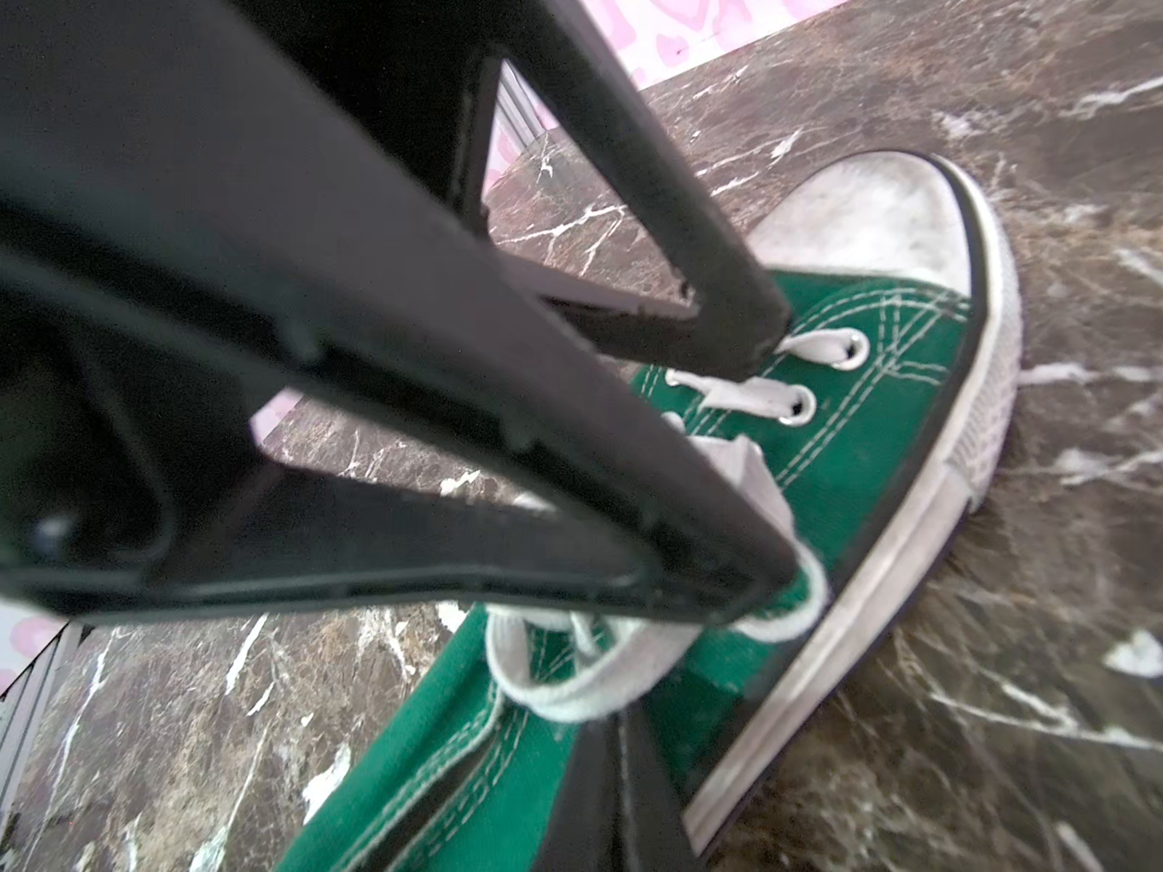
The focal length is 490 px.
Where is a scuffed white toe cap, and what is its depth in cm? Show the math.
Pixel: (874, 219)
Edge pixels: (781, 202), (963, 228)
Apparent size = √((963 - 781)² + (228 - 202)²) = 184 px
True size ≈ 5.0 cm
Depth = focal length × true size / apparent size = 490 × 5.0 / 184 = 13.3 cm
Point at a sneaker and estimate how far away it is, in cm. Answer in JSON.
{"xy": [870, 419], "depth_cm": 10.9}
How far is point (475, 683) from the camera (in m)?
0.108
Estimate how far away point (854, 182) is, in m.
0.139
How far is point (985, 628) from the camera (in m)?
0.101
